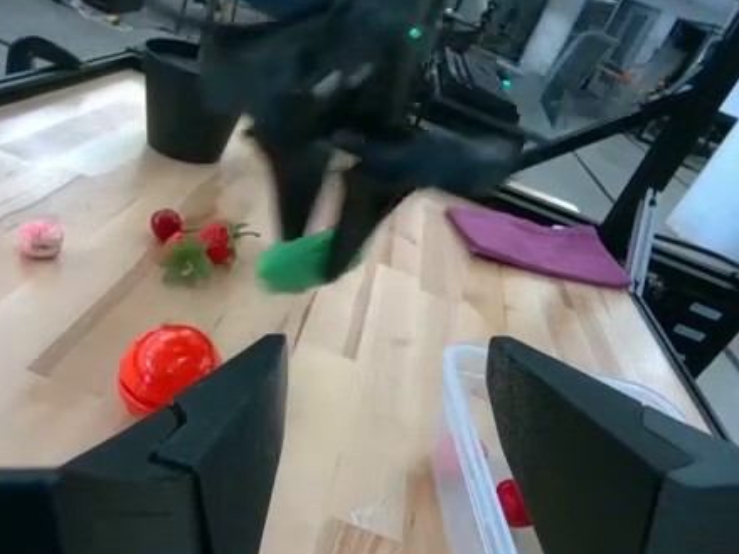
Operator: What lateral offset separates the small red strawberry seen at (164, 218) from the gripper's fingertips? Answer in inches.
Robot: Around 5.9 inches to the left.
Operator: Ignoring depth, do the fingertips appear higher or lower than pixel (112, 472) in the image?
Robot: The fingertips are higher in the image.
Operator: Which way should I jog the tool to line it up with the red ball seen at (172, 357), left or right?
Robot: For the red ball seen at (172, 357), it's left.
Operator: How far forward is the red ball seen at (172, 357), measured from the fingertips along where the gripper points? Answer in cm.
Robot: Looks like 15.3 centimetres.
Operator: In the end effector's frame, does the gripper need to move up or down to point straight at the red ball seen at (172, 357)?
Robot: The gripper should go down.
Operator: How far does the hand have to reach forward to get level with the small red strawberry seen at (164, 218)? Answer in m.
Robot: I'd say 0.319 metres.
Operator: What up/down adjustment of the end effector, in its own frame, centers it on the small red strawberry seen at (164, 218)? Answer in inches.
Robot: It's 2.2 inches down in the gripper's frame.
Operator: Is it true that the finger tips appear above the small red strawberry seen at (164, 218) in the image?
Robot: No.
